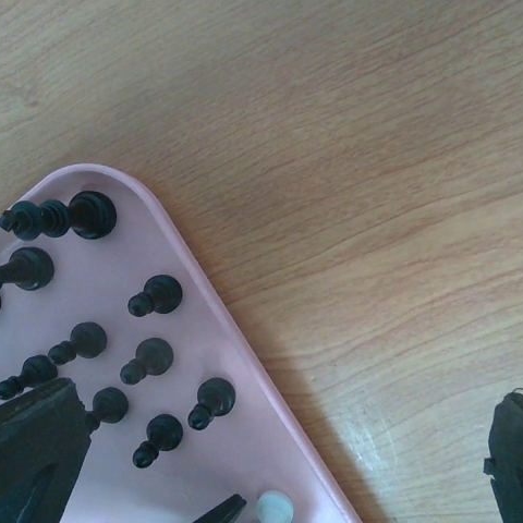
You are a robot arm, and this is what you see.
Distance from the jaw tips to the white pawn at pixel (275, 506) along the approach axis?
Around 4.1 centimeters forward.
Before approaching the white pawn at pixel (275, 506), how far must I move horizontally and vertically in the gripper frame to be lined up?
Move 0.6 centimeters left and 9.4 centimeters down.
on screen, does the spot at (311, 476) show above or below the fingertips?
The spot at (311, 476) appears below the fingertips in the photo.
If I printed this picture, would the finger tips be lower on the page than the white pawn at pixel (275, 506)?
No.
